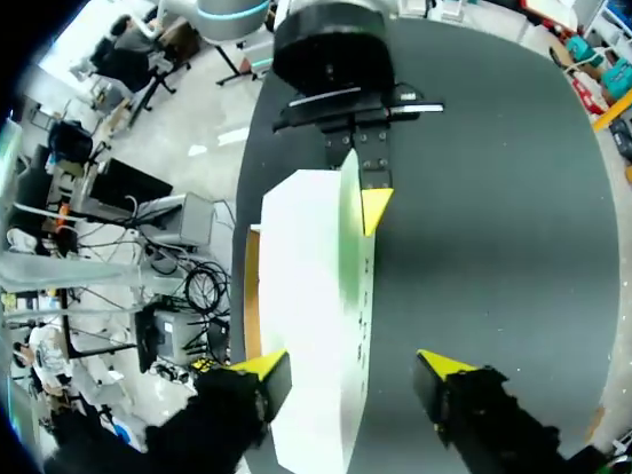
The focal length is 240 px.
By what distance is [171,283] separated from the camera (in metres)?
1.044

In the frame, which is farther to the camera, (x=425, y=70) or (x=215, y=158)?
(x=215, y=158)

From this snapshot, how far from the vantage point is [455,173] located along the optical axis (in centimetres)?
27.6

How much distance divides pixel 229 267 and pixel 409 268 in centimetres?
96.8

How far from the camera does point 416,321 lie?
10.16 inches

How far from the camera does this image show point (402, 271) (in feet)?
0.896

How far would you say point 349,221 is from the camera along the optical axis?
0.450 feet

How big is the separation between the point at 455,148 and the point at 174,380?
5.882 feet

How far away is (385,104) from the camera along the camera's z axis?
15.3cm

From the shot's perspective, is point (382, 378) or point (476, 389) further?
point (382, 378)

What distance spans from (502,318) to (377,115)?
11.17 inches

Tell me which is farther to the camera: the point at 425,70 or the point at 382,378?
the point at 425,70

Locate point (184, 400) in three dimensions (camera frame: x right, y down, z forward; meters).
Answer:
(-0.956, 1.059, 1.183)

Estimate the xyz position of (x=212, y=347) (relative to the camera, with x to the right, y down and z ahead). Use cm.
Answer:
(-53.3, 52.4, 102.2)

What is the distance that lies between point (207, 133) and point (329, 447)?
1.777 m

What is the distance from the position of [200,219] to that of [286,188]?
108.5cm

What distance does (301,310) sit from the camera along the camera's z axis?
11.7cm

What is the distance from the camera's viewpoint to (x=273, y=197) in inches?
5.09

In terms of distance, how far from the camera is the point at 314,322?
0.375ft

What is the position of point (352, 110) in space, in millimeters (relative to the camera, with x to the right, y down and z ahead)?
(23, -92, 155)

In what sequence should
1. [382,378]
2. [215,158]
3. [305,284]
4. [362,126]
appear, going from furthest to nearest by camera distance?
[215,158]
[382,378]
[362,126]
[305,284]

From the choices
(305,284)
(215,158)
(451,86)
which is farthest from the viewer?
(215,158)

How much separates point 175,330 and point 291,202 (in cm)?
105.7
